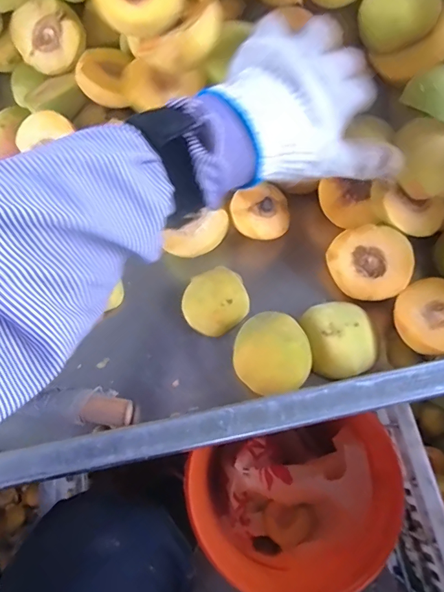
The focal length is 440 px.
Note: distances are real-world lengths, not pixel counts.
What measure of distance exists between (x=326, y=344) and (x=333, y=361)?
0.01m

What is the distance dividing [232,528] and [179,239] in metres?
0.44

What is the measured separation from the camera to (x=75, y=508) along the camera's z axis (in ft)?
1.04

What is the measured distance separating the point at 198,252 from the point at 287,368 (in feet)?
0.40

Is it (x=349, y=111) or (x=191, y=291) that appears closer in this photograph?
(x=349, y=111)

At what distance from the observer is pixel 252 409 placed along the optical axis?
0.986 ft

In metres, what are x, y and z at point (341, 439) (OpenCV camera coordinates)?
(0.152, 0.183, 0.561)

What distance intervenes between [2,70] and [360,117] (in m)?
0.38

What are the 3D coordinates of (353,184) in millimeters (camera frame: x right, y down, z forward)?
(110, -94, 370)

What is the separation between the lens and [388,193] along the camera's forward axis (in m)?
0.34

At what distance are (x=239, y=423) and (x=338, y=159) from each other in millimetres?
195

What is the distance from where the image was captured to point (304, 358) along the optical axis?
33.1cm

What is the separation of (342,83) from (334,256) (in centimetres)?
12.9

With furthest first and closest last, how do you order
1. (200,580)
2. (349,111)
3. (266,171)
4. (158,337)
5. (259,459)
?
1. (200,580)
2. (259,459)
3. (158,337)
4. (349,111)
5. (266,171)

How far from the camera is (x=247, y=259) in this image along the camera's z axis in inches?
16.29

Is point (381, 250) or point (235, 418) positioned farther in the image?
point (381, 250)

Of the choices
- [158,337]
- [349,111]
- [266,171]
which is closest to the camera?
[266,171]

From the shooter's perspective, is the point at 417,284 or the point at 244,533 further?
the point at 244,533

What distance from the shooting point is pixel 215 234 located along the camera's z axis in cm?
36.6

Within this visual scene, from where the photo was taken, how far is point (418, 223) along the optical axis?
1.118 ft

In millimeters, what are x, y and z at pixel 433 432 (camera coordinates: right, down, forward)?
(303, 196, 631)

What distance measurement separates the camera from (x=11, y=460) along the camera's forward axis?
298 mm

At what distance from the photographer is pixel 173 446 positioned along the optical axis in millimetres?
297
